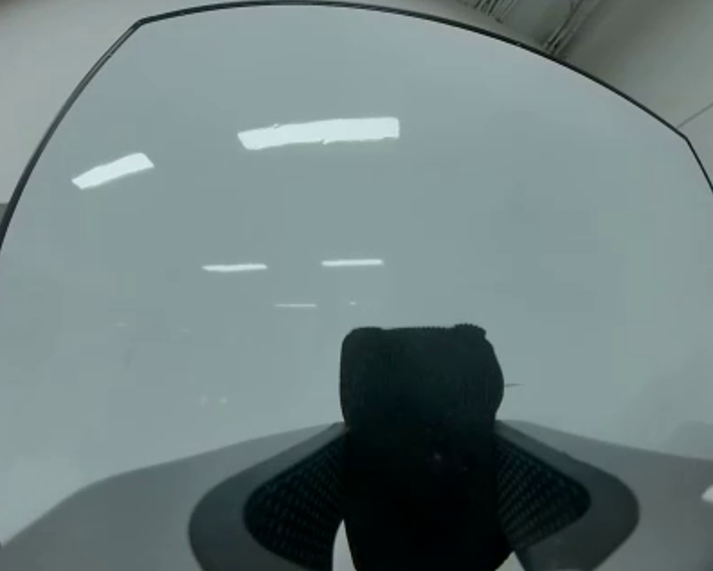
- Check the photo: how much farther is the spot at x=260, y=393 than the eraser near x=422, y=449?
- Roughly 78 millimetres.
- How much farther from the viewer is the whiteboard near x=388, y=195 than the spot at x=177, y=343?
- Roughly 35 millimetres.
- The eraser near x=422, y=449 is how far from the whiteboard near x=388, y=195?
- Roughly 173 millimetres.
